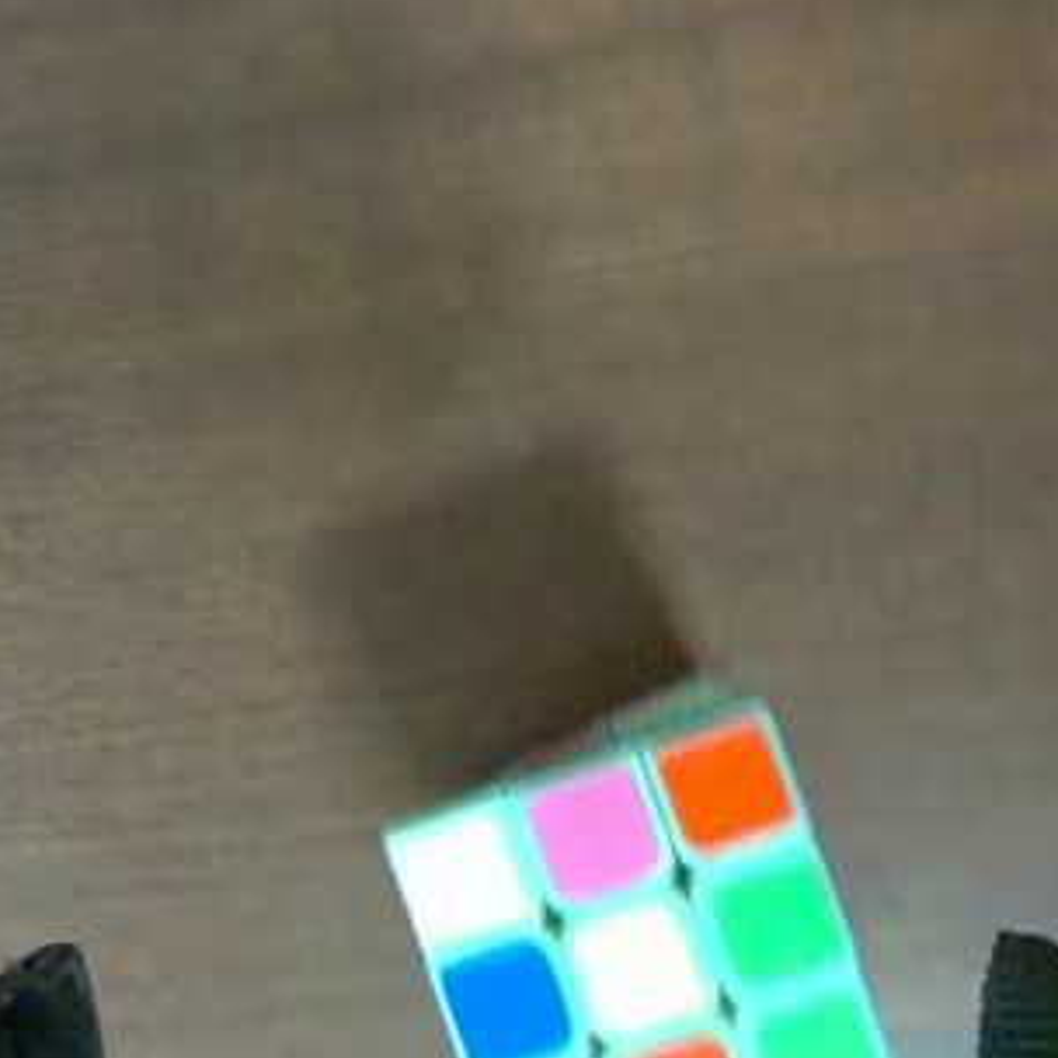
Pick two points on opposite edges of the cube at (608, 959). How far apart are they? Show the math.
Real size ≈ 5.2 cm
Edges: (446, 1016), (831, 883)
Apparent size = √((831 - 446)² + (1016 - 883)²) = 407 px
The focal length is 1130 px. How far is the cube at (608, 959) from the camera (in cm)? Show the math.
Depth = focal length · real size / apparent size = 1130 · 5.2 / 407 = 14.4 cm
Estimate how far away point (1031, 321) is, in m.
0.207
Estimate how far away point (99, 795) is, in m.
0.219
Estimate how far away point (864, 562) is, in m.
0.208
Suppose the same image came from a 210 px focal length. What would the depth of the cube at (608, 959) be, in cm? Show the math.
Depth = focal length · real size / apparent size = 210 · 5.2 / 407 = 2.7 cm
